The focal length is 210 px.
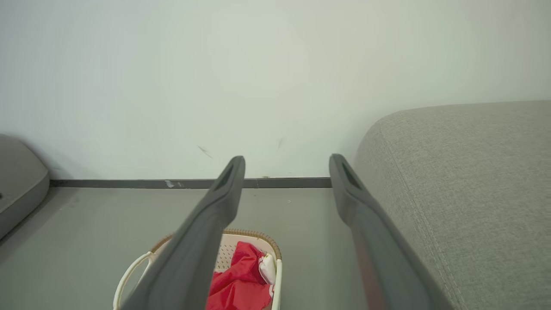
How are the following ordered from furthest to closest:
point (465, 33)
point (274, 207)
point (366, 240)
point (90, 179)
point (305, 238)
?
1. point (90, 179)
2. point (274, 207)
3. point (305, 238)
4. point (465, 33)
5. point (366, 240)

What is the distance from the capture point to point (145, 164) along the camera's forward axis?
775 mm

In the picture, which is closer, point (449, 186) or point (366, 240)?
point (366, 240)

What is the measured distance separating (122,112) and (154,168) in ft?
0.76

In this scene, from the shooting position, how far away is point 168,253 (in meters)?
0.06

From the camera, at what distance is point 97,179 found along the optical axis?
0.88 metres

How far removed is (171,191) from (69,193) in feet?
1.61

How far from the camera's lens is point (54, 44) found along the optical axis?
535 mm

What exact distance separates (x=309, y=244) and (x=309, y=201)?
0.481ft

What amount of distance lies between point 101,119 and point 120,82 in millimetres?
182

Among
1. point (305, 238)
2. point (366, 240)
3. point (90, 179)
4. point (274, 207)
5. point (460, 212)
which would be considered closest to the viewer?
point (366, 240)

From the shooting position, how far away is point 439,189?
24.1 centimetres

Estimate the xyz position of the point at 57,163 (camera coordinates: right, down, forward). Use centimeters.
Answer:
(-90.7, 4.6, 85.3)

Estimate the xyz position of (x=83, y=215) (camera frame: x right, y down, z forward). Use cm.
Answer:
(-71.2, 23.6, 77.0)

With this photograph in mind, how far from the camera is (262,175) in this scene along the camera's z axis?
0.72 m

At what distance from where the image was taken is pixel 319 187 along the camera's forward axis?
711 millimetres

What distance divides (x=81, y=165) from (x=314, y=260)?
954 millimetres

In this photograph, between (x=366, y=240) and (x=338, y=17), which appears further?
(x=338, y=17)

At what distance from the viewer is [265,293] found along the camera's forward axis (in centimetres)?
37.6

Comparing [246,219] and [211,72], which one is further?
[246,219]

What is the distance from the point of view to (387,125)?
1.255 feet

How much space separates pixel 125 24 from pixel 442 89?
73.9cm

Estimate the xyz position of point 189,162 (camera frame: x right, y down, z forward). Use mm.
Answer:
(-296, 35, 736)
